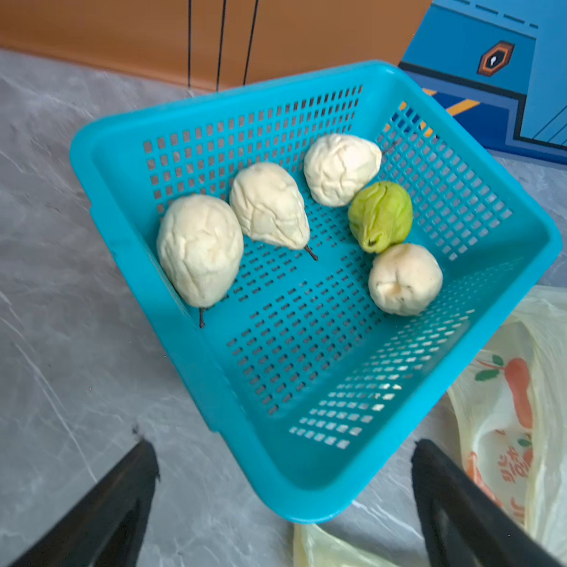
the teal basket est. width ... 266mm
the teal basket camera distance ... 281mm
